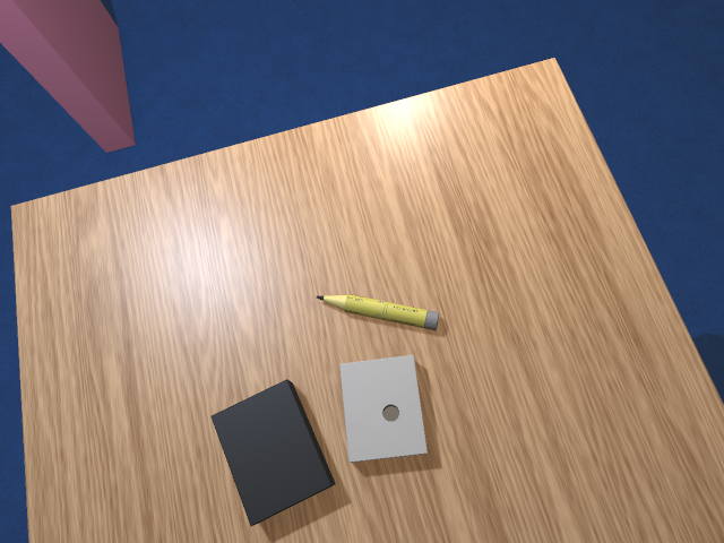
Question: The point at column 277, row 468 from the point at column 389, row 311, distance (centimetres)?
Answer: Approximately 16.7 cm

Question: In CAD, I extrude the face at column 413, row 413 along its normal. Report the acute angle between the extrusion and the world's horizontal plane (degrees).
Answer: Approximately 90°

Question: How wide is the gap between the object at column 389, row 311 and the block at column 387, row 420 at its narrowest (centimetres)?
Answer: Approximately 2.9 cm

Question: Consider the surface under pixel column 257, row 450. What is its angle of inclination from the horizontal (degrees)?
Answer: Approximately 0°

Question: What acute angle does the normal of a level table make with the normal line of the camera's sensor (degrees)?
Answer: Approximately 19°

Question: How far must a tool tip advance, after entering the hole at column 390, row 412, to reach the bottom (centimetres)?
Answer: Approximately 1.8 cm

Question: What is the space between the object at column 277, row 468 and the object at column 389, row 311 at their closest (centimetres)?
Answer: Approximately 8.0 cm

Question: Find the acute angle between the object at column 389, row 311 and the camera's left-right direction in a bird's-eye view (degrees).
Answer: Approximately 13°

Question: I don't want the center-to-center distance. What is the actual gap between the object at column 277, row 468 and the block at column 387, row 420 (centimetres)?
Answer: Approximately 2.0 cm

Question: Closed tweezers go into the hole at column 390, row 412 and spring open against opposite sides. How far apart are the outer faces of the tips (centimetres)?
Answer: Approximately 1.4 cm

